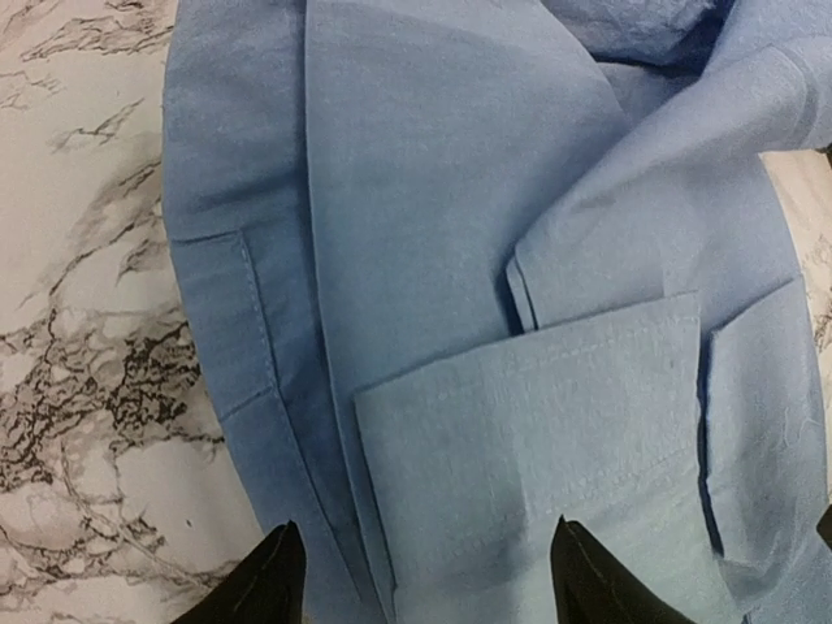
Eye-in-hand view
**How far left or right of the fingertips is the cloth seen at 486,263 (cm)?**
Right by 1.5 centimetres.

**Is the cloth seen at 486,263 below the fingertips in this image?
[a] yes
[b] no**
[b]

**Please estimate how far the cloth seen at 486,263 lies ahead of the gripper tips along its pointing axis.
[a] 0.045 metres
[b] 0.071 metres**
[a]

